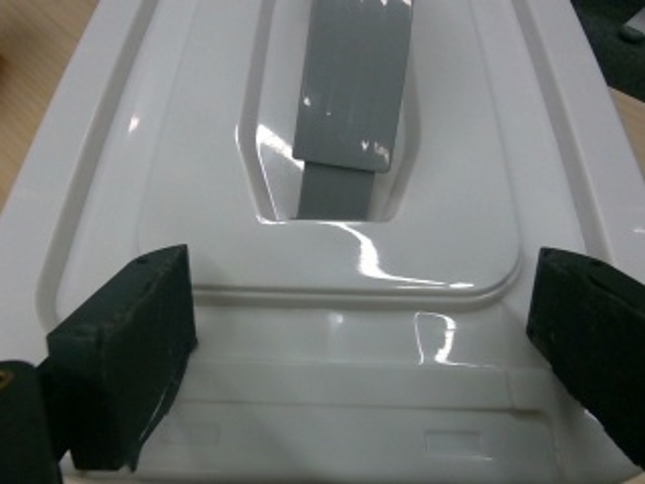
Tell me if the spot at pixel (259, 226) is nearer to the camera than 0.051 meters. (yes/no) No
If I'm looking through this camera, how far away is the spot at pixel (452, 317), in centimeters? 10.6 centimeters
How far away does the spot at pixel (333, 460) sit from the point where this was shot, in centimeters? 8.6 centimeters
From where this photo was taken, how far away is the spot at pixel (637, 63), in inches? 50.0 inches
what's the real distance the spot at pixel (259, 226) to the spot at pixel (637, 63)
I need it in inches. 61.8 inches
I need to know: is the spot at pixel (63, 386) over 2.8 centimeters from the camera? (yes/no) Yes
